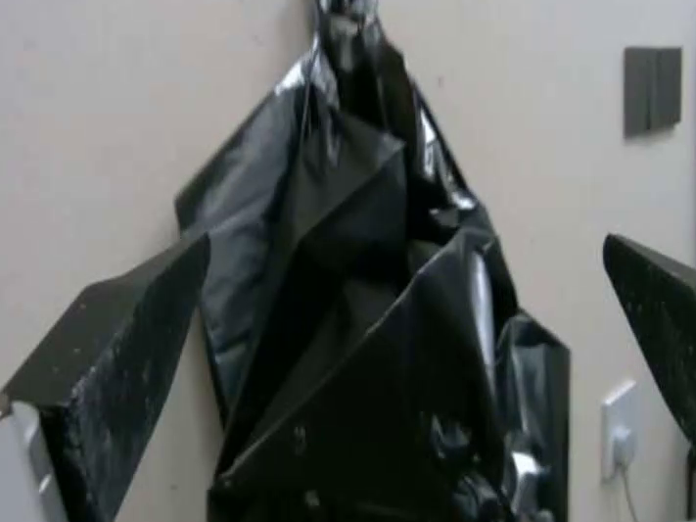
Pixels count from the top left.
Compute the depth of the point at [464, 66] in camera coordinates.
0.483 m
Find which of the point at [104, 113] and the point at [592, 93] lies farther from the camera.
the point at [592, 93]
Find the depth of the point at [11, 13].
0.268 m
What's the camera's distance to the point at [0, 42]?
0.266 m
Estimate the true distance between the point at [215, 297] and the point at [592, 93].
0.525 m
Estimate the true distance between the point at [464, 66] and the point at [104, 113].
0.336 m
